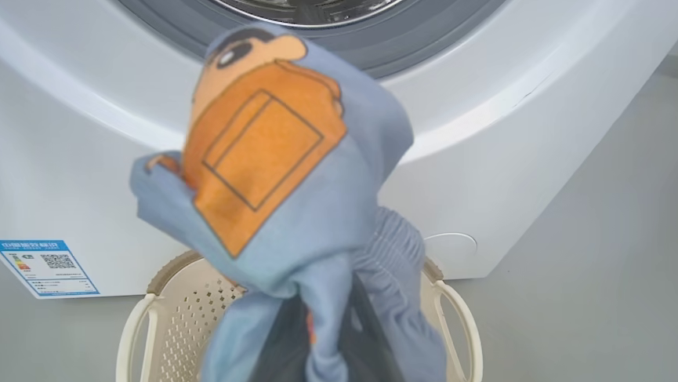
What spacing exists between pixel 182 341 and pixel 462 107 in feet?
1.11

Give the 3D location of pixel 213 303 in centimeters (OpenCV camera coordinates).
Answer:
(-13.5, 12.2, 40.4)

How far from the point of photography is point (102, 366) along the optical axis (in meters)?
0.40

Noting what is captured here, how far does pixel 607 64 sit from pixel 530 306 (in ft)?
1.16

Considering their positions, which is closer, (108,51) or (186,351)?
(108,51)

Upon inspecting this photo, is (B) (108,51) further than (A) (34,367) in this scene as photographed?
No

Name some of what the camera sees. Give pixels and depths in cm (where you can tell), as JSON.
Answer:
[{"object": "clothes", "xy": [274, 153]}, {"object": "basket", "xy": [164, 351], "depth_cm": 33.2}]

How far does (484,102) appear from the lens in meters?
0.33

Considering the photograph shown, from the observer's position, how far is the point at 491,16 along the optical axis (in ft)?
0.92

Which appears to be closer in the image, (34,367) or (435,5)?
(435,5)

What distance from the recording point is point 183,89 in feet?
0.92

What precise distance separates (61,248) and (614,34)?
50.1 centimetres

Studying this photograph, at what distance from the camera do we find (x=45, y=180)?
29.9cm

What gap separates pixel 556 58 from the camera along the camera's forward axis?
0.991 ft

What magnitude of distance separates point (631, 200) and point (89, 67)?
881 millimetres

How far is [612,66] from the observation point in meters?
0.31

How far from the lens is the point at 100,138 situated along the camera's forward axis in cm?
27.9

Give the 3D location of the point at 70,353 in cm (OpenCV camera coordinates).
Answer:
(-29.4, 17.7, 40.1)
